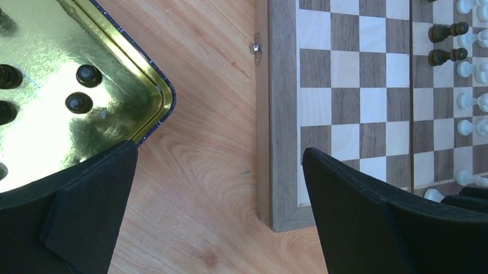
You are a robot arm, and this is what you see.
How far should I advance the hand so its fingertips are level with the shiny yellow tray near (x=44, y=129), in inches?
1.2in.
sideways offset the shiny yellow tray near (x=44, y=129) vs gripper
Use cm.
11.5cm left.
